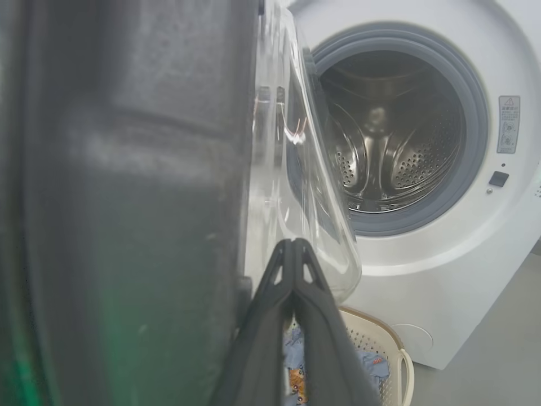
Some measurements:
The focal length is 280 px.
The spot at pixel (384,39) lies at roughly 0.34 m from the camera.
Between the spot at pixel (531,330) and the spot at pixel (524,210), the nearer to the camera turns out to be the spot at pixel (524,210).
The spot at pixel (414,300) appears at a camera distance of 0.50 m.
